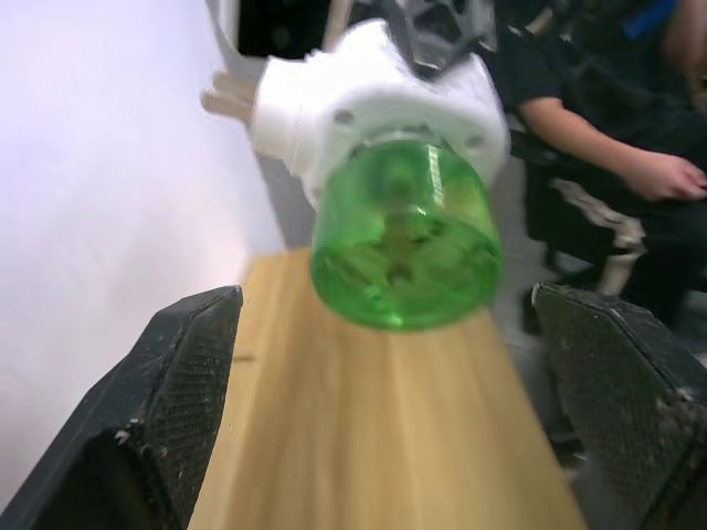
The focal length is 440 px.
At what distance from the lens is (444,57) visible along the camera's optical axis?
0.368ft

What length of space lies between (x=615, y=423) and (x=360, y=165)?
0.078 metres

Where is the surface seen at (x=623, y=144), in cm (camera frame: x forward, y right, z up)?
(86.7, 55.1, 24.1)

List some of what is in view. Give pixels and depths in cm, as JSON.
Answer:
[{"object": "seated person", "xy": [602, 145], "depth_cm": 86.9}, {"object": "bottle", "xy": [403, 236], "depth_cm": 10.2}]

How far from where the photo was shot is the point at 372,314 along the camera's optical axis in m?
0.117

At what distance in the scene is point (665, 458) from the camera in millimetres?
62

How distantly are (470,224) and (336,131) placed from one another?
0.043 meters

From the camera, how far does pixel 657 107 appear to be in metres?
0.887

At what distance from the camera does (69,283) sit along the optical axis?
31.0 cm

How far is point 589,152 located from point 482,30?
2.896 ft

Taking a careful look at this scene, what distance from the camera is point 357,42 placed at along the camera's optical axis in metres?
0.122

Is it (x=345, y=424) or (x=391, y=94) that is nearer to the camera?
(x=391, y=94)

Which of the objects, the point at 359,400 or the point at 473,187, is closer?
the point at 473,187

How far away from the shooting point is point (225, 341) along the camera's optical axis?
0.090 meters

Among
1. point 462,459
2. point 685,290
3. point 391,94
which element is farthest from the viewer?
point 685,290

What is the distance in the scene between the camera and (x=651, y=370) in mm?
65

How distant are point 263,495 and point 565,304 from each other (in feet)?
1.078

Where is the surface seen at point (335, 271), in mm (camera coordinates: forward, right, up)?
(109, -4, -2)
